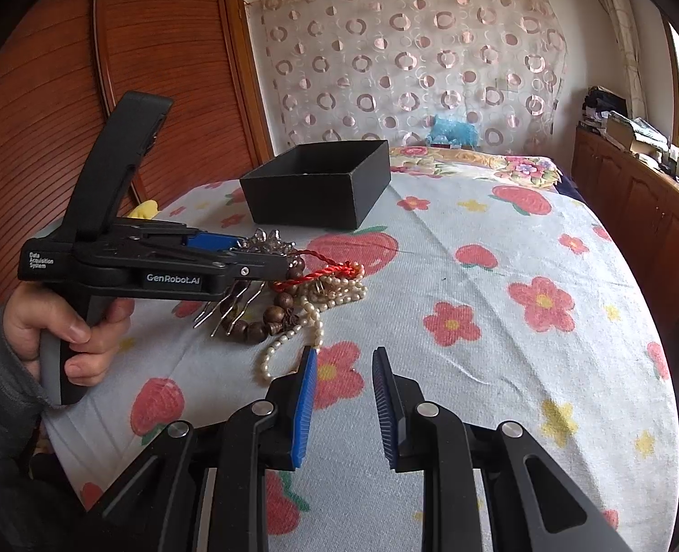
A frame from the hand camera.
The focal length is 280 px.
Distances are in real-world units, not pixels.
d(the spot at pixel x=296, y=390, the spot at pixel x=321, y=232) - 7.8 in
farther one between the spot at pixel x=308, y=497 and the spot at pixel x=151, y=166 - the spot at pixel x=151, y=166
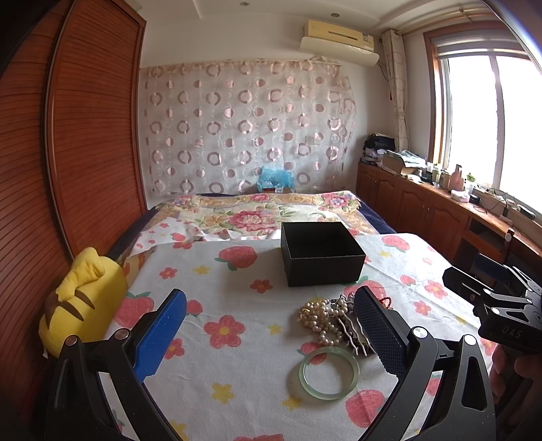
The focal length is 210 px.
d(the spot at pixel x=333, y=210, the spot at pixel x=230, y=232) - 28.7 in
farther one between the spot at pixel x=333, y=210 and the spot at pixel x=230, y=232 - the spot at pixel x=333, y=210
